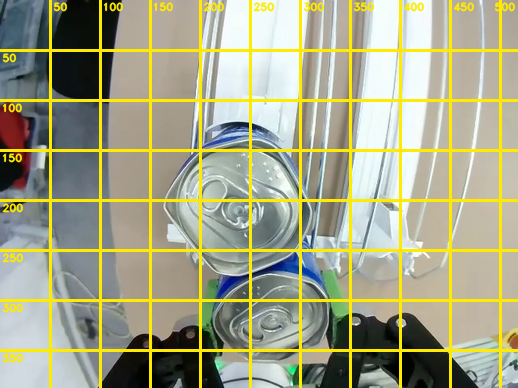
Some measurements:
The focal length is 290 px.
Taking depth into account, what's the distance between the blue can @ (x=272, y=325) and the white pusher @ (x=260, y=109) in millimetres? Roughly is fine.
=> 157
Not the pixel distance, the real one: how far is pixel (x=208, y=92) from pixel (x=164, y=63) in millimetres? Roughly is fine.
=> 47
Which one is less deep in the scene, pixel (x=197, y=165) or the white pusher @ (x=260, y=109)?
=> pixel (x=197, y=165)
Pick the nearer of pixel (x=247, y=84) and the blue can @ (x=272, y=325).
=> blue can @ (x=272, y=325)
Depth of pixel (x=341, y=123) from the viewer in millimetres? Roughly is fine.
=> 231
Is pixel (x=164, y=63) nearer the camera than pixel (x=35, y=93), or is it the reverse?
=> pixel (x=164, y=63)
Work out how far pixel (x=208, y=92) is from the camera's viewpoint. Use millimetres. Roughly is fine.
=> 218
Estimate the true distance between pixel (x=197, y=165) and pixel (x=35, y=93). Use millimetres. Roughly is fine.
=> 1461
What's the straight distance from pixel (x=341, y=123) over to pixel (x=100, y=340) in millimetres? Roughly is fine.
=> 1776
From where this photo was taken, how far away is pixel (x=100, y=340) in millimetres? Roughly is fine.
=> 1398
